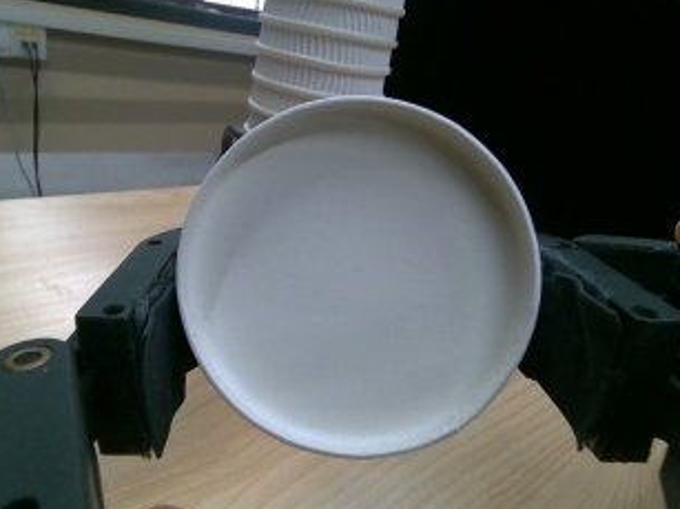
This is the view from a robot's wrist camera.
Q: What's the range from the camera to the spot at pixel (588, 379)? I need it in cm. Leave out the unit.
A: 8.2
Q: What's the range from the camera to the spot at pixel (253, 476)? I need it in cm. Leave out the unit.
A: 22.3
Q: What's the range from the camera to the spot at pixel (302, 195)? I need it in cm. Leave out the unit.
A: 9.1
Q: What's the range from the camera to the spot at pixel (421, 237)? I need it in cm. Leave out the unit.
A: 9.3
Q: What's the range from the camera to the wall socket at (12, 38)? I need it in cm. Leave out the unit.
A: 117.7
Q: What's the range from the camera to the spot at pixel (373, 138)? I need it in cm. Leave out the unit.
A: 9.1
